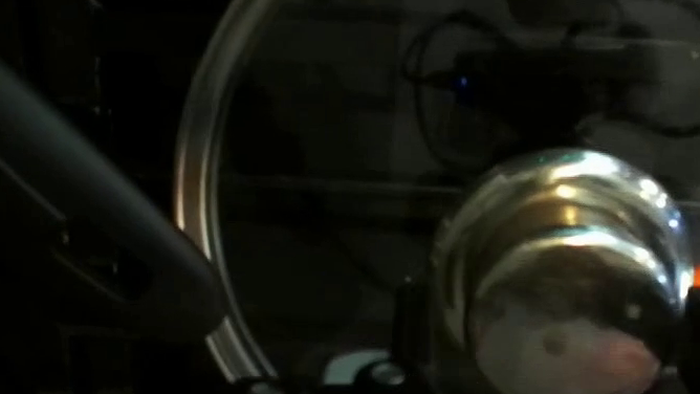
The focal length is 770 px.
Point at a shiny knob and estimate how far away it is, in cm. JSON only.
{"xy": [560, 248], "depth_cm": 15.0}
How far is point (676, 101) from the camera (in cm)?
21.8
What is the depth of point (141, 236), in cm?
15.3
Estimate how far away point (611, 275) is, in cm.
15.1
